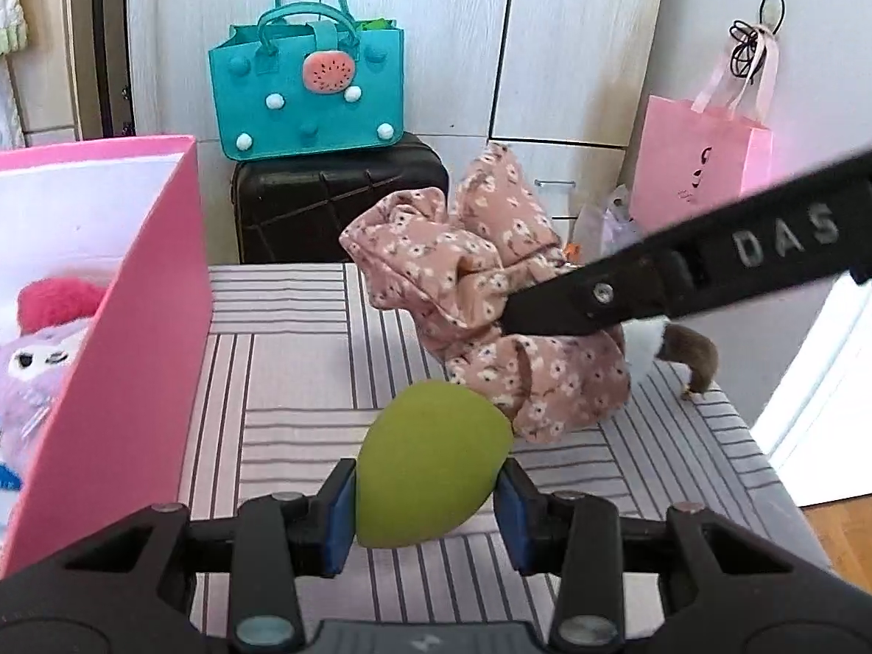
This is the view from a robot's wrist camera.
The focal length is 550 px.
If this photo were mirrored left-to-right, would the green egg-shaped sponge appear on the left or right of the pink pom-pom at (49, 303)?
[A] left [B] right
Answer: A
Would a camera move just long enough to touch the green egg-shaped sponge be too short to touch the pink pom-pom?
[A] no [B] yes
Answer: B
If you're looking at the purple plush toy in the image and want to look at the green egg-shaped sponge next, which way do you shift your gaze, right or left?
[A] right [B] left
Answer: A
